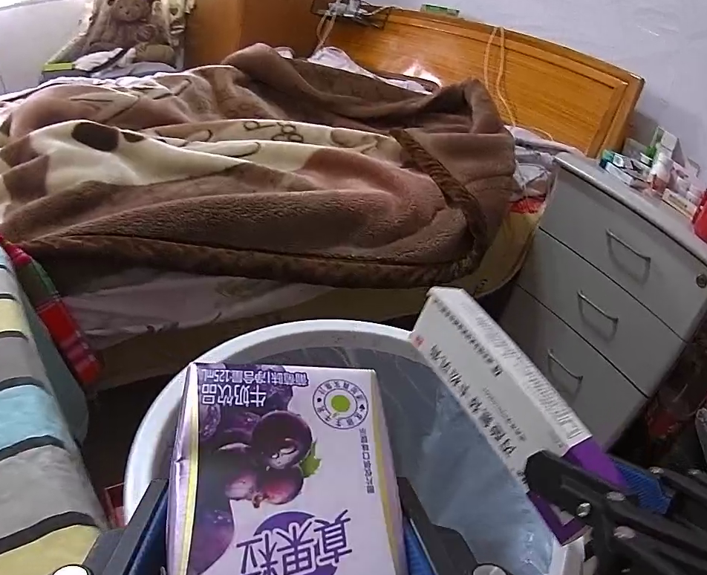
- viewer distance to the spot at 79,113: 677 mm
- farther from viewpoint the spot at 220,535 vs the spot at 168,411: The spot at 168,411
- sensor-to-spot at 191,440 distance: 91 mm
